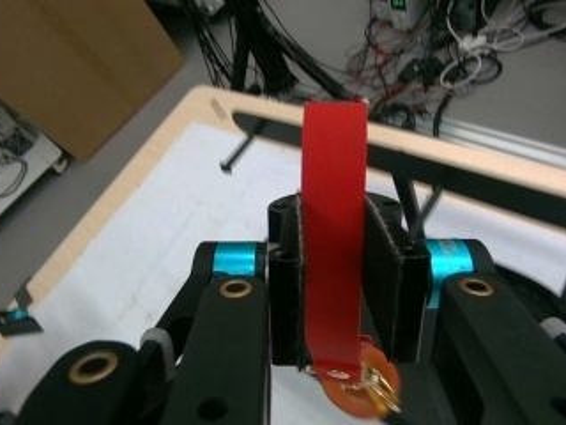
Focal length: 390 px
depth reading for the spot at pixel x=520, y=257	33 cm
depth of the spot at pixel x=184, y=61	202 cm
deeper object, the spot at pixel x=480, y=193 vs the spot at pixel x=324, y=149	the spot at pixel x=480, y=193
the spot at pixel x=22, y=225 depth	180 cm
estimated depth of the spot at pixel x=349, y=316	11 cm
